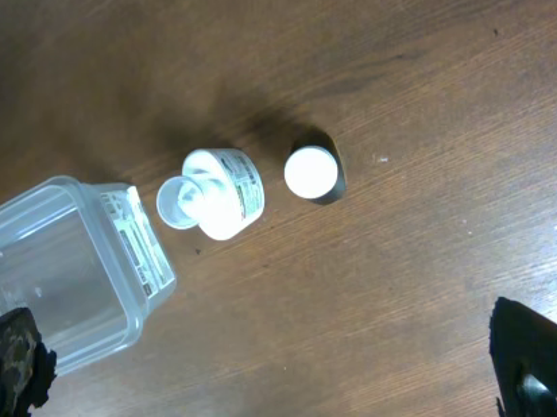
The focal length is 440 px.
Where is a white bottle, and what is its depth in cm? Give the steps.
Location: (211, 199)
Edges: (210, 150), (210, 236)
Span in pixels = 236 - 150 = 86 px
True span: about 5.6 cm
Distance = focal length * true span / span in pixels = 440 * 5.6 / 86 = 28.7 cm
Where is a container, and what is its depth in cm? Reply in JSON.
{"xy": [60, 254], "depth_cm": 42.9}
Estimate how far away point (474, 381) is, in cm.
34.2
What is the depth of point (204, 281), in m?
0.394
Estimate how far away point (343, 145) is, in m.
0.354
